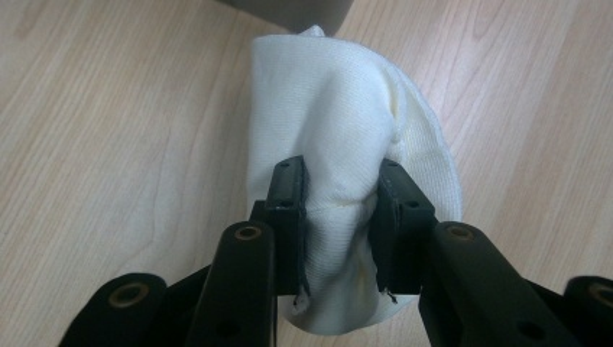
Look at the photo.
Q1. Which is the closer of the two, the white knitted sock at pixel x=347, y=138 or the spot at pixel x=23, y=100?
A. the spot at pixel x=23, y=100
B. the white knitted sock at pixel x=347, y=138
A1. B

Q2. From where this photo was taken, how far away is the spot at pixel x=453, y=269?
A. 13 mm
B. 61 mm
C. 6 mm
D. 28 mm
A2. B

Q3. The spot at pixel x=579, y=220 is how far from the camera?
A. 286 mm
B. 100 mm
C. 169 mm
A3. C

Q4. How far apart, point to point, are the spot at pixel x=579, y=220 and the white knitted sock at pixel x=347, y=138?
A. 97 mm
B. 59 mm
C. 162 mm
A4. C

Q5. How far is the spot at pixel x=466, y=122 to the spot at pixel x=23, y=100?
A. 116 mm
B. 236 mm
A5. B

